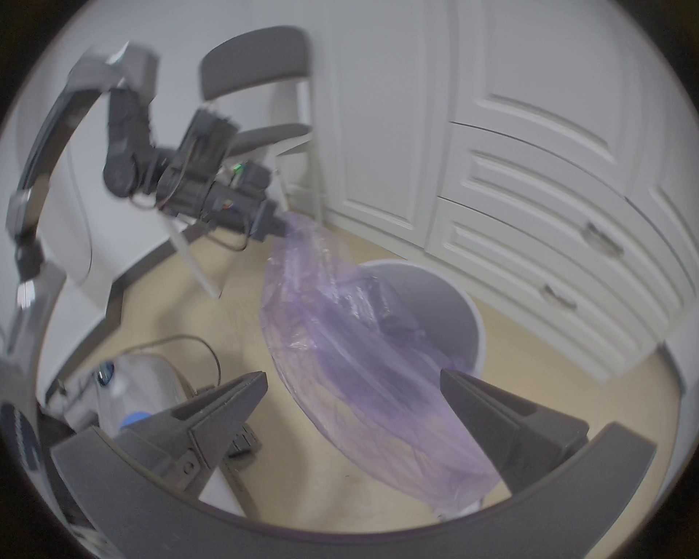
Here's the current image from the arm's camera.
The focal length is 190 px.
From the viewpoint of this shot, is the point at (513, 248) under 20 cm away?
No.
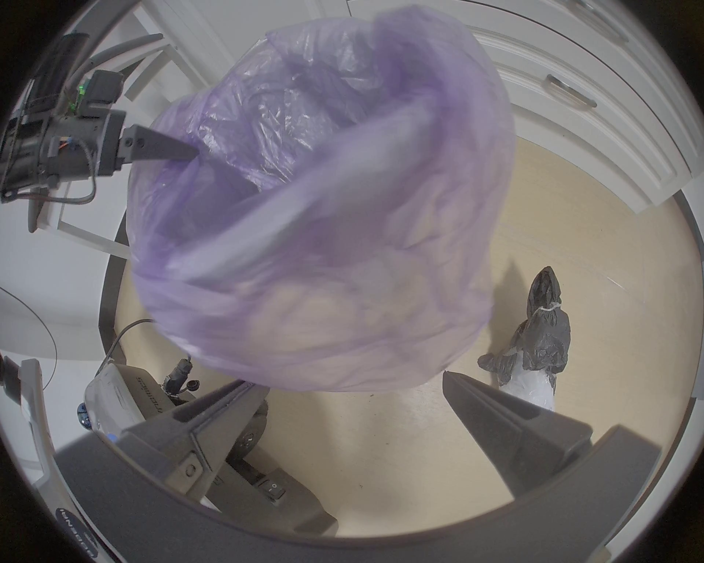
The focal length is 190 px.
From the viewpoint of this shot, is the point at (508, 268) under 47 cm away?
Yes.
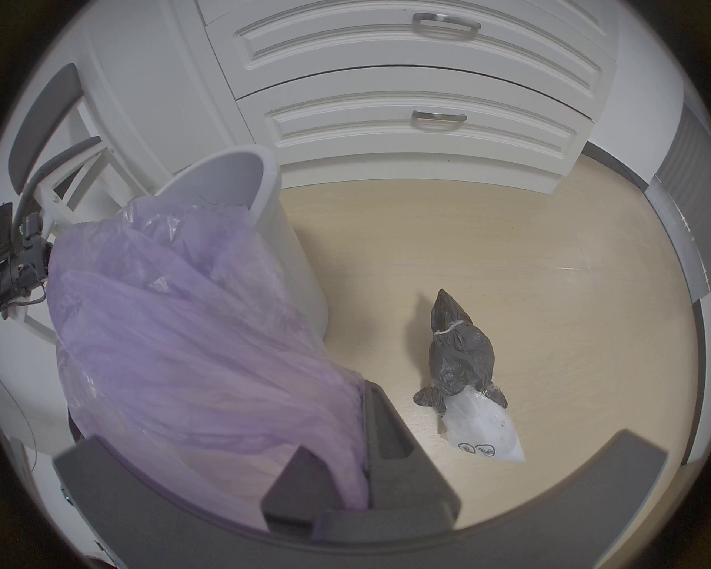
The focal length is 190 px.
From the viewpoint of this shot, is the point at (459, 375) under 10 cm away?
No.
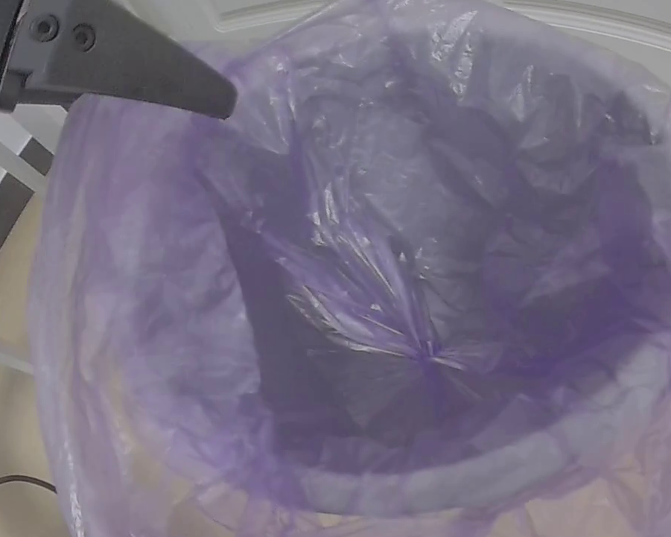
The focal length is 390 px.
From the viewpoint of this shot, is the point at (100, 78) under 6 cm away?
No.
